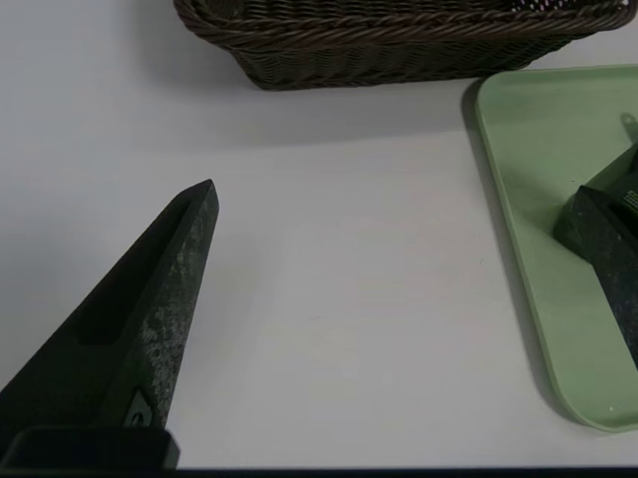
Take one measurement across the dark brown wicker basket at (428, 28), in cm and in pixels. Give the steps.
Real span ≈ 27.6 cm
Edge pixels: (181, 17), (633, 17)
Span in pixels = 633 - 181 = 452 px
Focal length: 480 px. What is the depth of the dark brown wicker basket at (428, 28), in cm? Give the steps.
Depth = focal length * real span / span in pixels = 480 * 27.6 / 452 = 29.3 cm
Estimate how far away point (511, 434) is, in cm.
29.0
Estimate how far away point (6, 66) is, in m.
0.36
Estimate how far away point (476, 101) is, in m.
0.37
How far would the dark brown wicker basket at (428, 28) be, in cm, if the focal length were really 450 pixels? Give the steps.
Depth = focal length * real span / span in pixels = 450 * 27.6 / 452 = 27.5 cm
